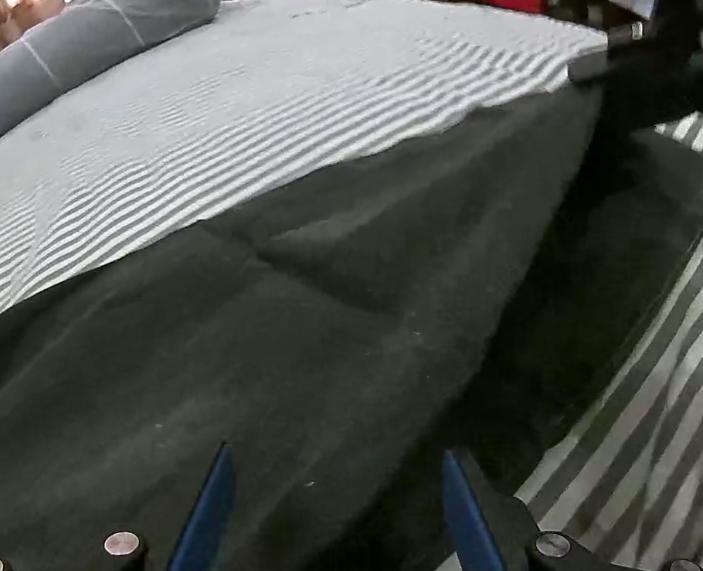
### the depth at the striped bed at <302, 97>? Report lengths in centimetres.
41.6 cm

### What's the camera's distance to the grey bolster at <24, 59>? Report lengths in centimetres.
70.5 cm

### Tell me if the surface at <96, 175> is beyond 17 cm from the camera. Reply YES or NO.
YES

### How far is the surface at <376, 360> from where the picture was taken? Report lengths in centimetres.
18.2 cm

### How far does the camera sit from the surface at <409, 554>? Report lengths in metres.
0.131 m

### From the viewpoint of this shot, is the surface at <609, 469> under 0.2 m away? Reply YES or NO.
YES

